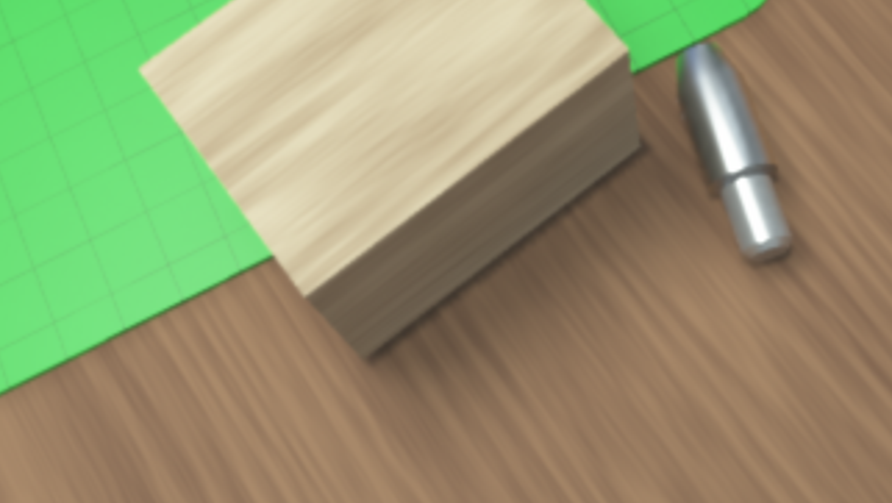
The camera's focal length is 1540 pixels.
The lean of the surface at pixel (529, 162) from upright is 0°.
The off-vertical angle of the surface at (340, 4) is 90°.
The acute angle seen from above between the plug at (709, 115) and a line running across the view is 76°.
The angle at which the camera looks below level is 71°.
